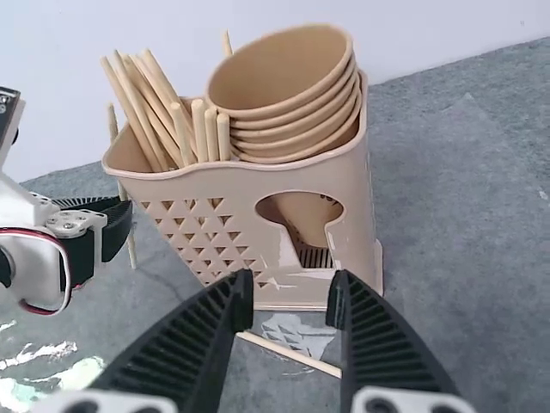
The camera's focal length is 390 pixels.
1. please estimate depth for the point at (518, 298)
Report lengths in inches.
~10.7 inches
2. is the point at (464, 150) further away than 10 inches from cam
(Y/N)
Y
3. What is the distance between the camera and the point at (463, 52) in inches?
~18.8 inches
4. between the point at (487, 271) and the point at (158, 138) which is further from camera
The point at (487, 271)
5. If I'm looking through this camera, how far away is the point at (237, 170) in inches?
~7.5 inches
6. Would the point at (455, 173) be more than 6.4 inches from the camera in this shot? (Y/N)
Y
